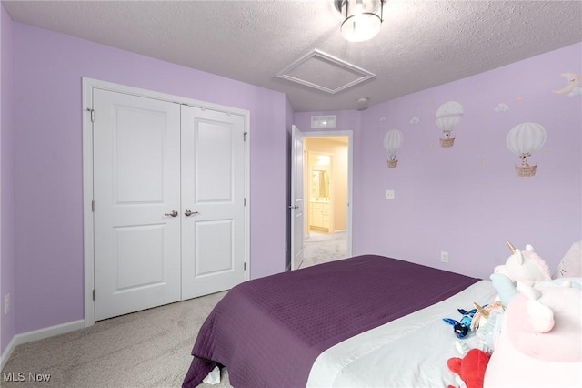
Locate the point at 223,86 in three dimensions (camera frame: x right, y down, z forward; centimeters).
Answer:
(-74, -118, 282)

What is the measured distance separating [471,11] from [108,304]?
3620 millimetres

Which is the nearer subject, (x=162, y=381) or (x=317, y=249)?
(x=162, y=381)

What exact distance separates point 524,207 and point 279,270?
265 centimetres

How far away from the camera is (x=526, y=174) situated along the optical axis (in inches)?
95.5

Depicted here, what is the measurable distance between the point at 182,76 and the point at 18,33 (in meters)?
1.14

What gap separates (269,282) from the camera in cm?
153

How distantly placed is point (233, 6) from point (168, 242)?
2.09 meters

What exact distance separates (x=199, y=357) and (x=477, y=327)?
4.39ft

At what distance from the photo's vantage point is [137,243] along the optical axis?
2396 millimetres

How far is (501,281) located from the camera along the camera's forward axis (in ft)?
2.86

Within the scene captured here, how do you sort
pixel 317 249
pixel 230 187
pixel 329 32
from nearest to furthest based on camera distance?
1. pixel 329 32
2. pixel 230 187
3. pixel 317 249

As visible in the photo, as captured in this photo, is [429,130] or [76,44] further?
[429,130]

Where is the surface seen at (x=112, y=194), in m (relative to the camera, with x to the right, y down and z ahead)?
(-1.57, 0.00, 2.26)

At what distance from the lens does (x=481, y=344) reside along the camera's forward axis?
873mm

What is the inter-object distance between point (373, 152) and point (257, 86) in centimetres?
188

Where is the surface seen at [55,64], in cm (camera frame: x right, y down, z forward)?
(-185, -102, 203)

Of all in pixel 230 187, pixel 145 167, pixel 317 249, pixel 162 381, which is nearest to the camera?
pixel 162 381

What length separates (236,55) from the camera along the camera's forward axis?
2.35 m

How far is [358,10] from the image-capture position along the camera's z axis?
160cm

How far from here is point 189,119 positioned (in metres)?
2.62

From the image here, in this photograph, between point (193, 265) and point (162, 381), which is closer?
point (162, 381)

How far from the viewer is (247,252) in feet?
9.95
